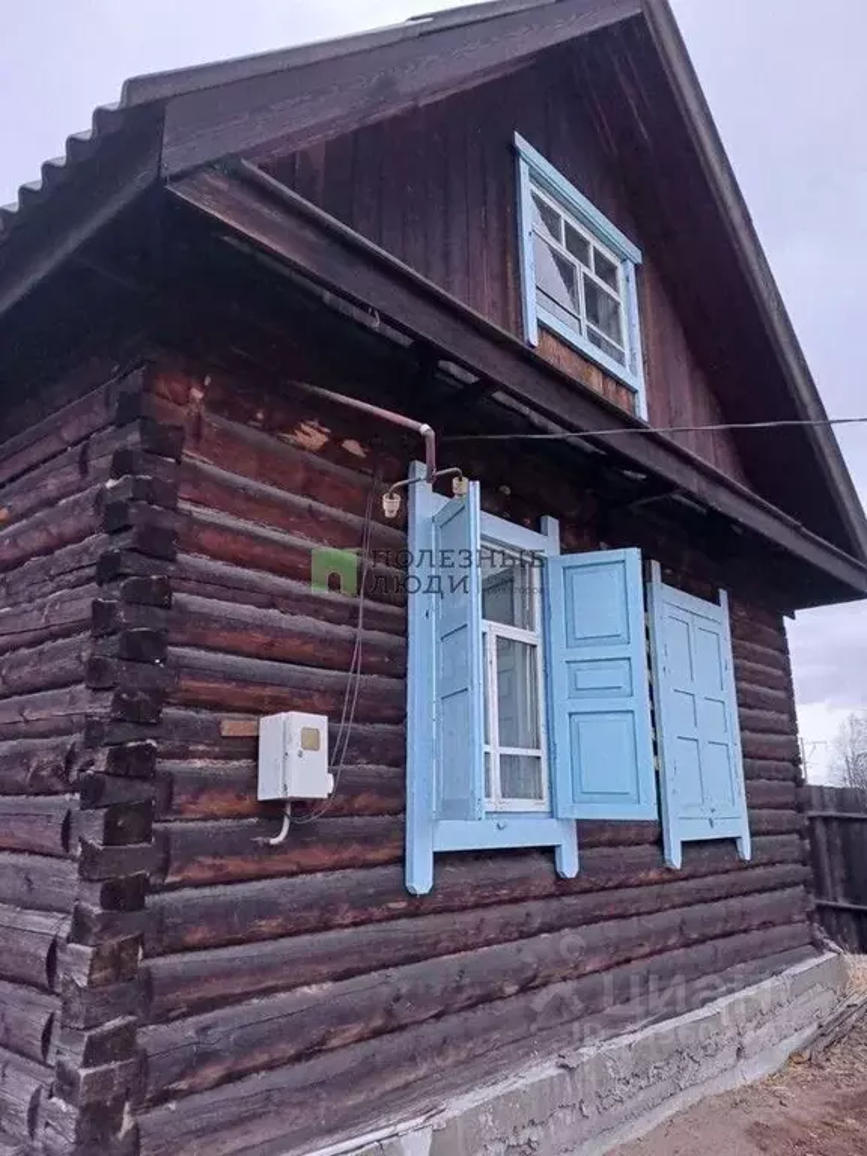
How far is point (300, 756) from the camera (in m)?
3.23
